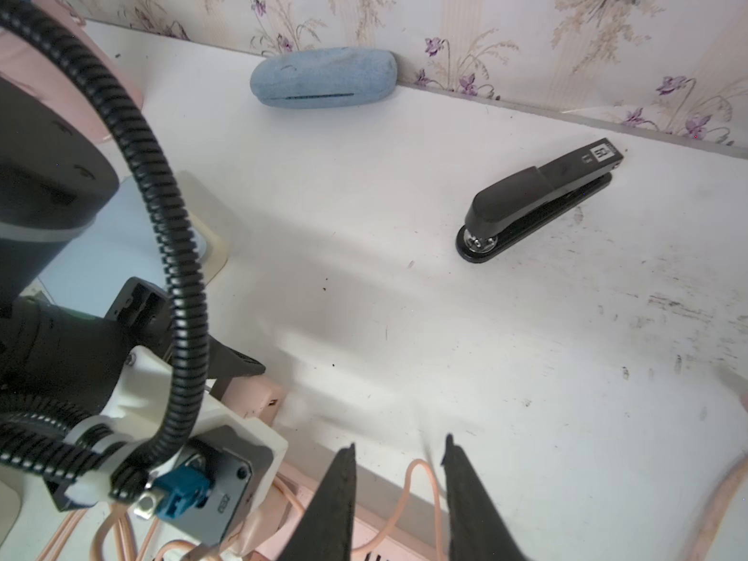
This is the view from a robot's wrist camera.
**Is a small rightward camera yaw a good way to centre the black stapler?**
Yes

**Moving sideways at a steady speed, the black stapler would exit the picture quickest by heading which way, left or right?**
Right

